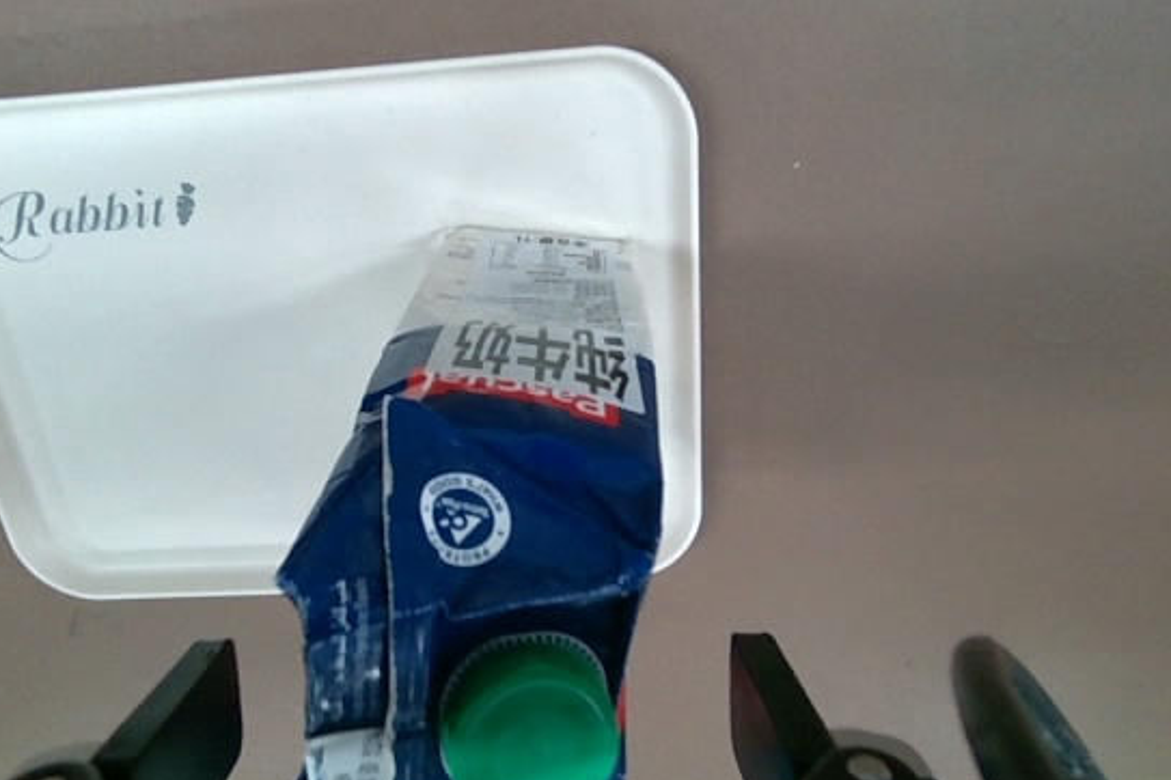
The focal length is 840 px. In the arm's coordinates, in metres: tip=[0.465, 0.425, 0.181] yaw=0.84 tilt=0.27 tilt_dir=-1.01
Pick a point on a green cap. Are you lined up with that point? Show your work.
Green cap: at (527, 714)
Spot straight below the gripper: (484, 649)
Error right in the picture ≈ 0.011 m
Error up in the picture ≈ 0.007 m (as if seen from straight overhead; perspective puts the point's pixel below the landing spot)
Picture right, in the arm's axes = (cos(yaw), sin(yaw)) = (cos(0.84), sin(0.84)) = (0.667, 0.745)
Picture up, in the arm's axes = (-sin(yaw), cos(yaw)) = (-0.745, 0.667)
Move = error right × picture right + error up × picture up = 0.011 × (0.667, 0.745) + 0.007 × (-0.745, 0.667) = (0.002, 0.013) m
New position = tip + move = (0.465, 0.425) + (0.002, 0.013) = (0.467, 0.438) m
Distance to move = √(0.002² + 0.013²) = 0.013 m
Lined up (within 0.02 m)? 0.013 < 0.02, so yes
